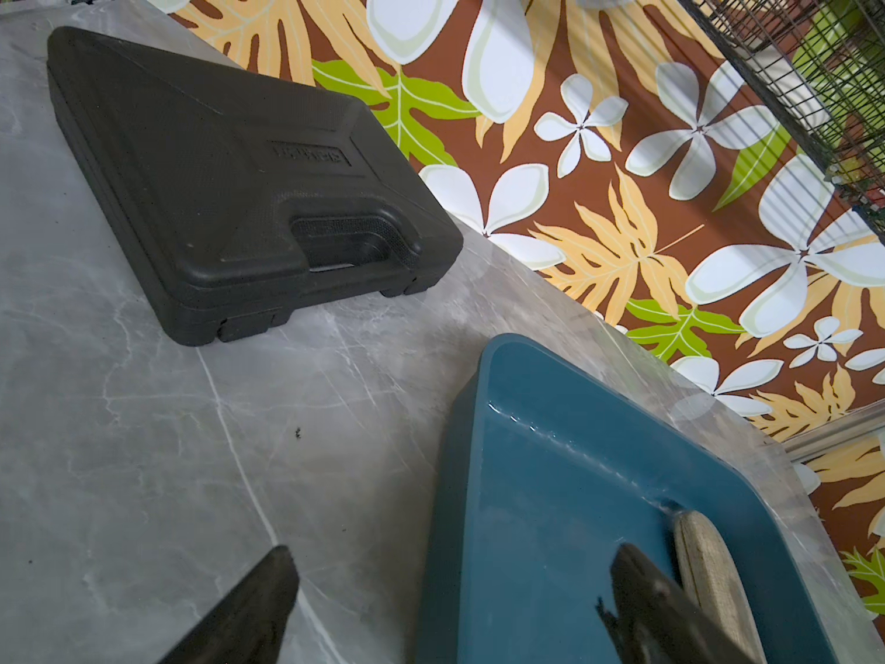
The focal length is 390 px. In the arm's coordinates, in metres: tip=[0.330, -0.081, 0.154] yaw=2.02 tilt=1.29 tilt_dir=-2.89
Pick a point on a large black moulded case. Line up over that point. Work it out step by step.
Large black moulded case: at (270, 208)
Spot straight below the gripper: (282, 655)
Error right in the picture ≈ -0.084 m
Error up in the picture ≈ 0.190 m
Picture right, in the arm's axes = (cos(yaw), sin(yaw)) = (cos(2.02), sin(2.02)) = (-0.434, 0.901)
Picture up, in the arm's axes = (-sin(yaw), cos(yaw)) = (-0.901, -0.434)
Move = error right × picture right + error up × picture up = -0.084 × (-0.434, 0.901) + 0.190 × (-0.901, -0.434) = (-0.135, -0.158) m
New position = tip + move = (0.330, -0.081) + (-0.135, -0.158) = (0.195, -0.239) m
Distance to move = √((-0.135)² + (-0.158)²) = 0.208 m
Lined up already (within 0.02 m)? 0.208 ≥ 0.02, so no
